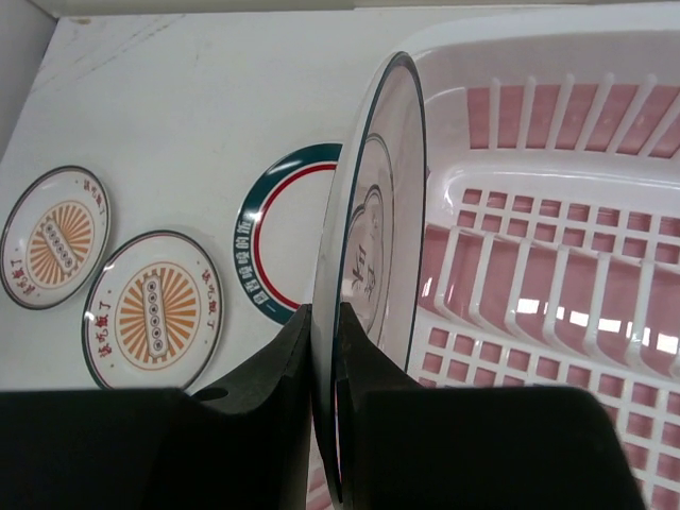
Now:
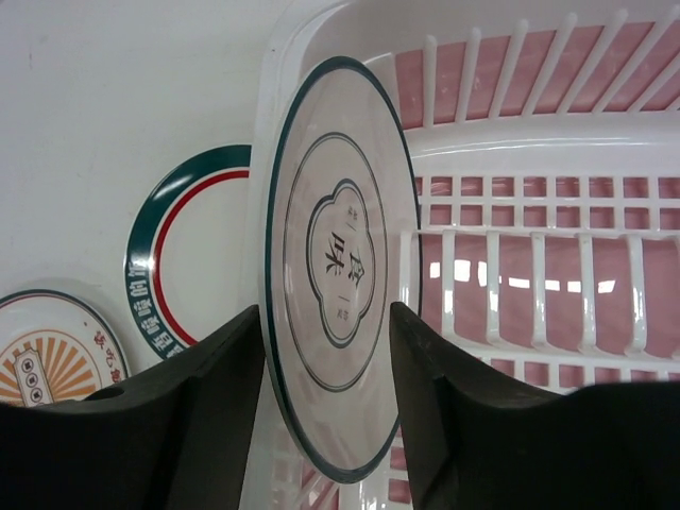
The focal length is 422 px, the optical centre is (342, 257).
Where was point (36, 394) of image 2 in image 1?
[153, 309]
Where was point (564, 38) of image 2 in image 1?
[605, 92]
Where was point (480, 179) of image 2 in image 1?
[529, 199]
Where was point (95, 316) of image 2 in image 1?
[207, 258]
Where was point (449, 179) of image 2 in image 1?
[504, 195]
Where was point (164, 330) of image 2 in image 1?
[254, 278]
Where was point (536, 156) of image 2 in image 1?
[584, 187]
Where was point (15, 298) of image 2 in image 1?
[153, 234]
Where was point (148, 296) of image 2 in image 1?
[248, 250]
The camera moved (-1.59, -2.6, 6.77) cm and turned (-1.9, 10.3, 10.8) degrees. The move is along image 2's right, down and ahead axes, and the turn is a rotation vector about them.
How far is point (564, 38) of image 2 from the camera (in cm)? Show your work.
Match in image 1: (605, 92)
Lens distortion: small
Without the rotation = (605, 92) rotated by (1.9, -10.3, -10.8) degrees = (480, 53)
Parallax in x = 480 - 564 = -84 px
Pixels from centre = 480 - 342 = 138 px
Depth = (focal length × move right - pixels from centre × move ahead) / parallax = (422 × (-1.59) - 138 × 6.77) / (-84) = (-670.98 - 934.26) / (-84) = -1605.24 / (-84) = 19.1 cm
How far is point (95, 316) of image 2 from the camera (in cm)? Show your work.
Match in image 1: (207, 258)
Lens distortion: small
Without the rotation = (207, 258) rotated by (1.9, -10.3, -10.8) degrees = (119, 278)
Parallax in y = 278 - 316 = -38 px
Pixels from centre = 278 - 257 = 21 px
Depth = (focal length × move down - pixels from centre × move ahead) / parallax = (422 × (-2.6) - 21 × 6.77) / (-38) = (-1097.2 - 142.17) / (-38) = -1239.37 / (-38) = 32.6 cm
